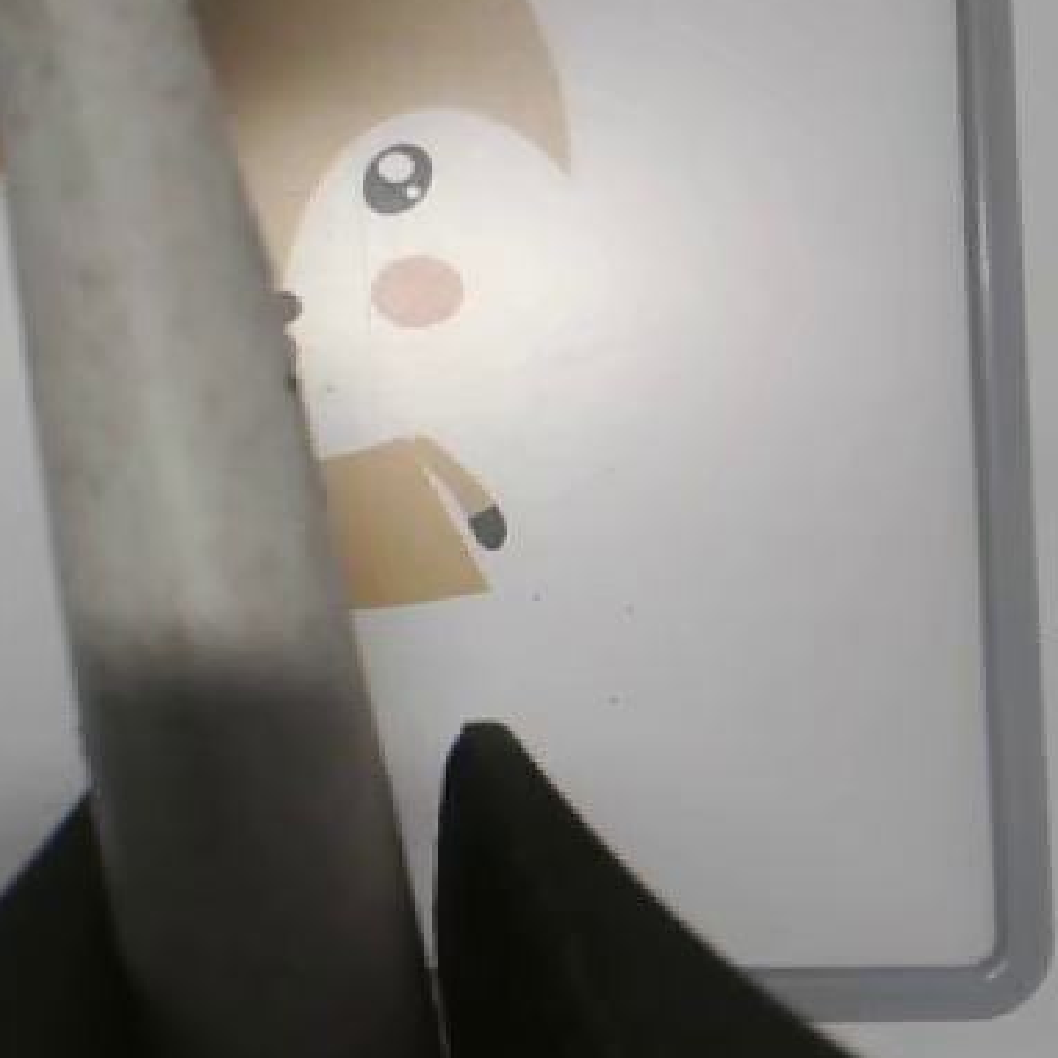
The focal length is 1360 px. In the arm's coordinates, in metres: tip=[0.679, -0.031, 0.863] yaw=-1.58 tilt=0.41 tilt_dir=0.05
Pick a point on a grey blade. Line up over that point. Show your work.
Grey blade: pixel (186, 547)
Where the gripper would land: (318, 835)
Error right in the picture ≈ -0.008 m
Error up in the picture ≈ 0.026 m
Picture right, in the arm's axes = (cos(yaw), sin(yaw)) = (cos(-1.58), sin(-1.58)) = (-0.009, -1.000)
Picture up, in the arm's axes = (-sin(yaw), cos(yaw)) = (1.000, -0.009)
Move = error right × picture right + error up × picture up = -0.008 × (-0.009, -1.000) + 0.026 × (1.000, -0.009) = (0.026, 0.008) m
New position = tip + move = (0.679, -0.031) + (0.026, 0.008) = (0.705, -0.023) m
Distance to move = √(0.026² + 0.008²) = 0.027 m
Lined up to begin with (within 0.02 m)? 0.027 ≥ 0.02, so no
